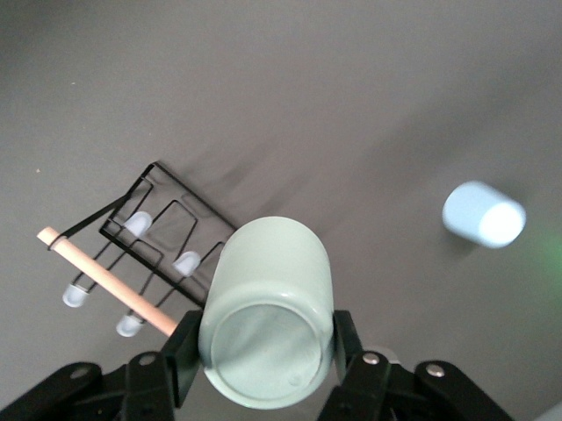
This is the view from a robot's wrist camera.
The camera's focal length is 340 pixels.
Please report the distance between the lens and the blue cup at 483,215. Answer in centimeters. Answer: The blue cup at 483,215 sits about 42.6 cm away.
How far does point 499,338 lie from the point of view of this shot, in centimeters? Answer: Looks like 57.3 cm.
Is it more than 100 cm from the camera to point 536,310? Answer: Nope.
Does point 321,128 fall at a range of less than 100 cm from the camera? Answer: Yep.
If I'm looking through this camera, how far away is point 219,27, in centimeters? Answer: Maybe 42.1 cm.
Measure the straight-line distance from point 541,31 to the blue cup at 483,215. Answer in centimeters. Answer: Just about 25.8 cm.
